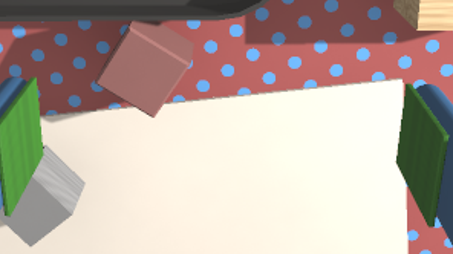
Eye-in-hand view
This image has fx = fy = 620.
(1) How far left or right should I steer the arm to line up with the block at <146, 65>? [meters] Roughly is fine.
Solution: Around 0.03 m left.
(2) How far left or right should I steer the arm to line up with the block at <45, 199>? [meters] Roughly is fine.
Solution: Around 0.08 m left.
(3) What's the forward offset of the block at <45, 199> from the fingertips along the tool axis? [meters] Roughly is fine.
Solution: 0.10 m along the approach axis.
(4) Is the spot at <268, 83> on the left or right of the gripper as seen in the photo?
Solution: The answer is right.
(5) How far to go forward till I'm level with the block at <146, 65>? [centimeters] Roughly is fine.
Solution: 11 cm more.
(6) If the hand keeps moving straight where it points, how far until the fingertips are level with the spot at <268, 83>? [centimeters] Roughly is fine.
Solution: About 14 cm along the axis.
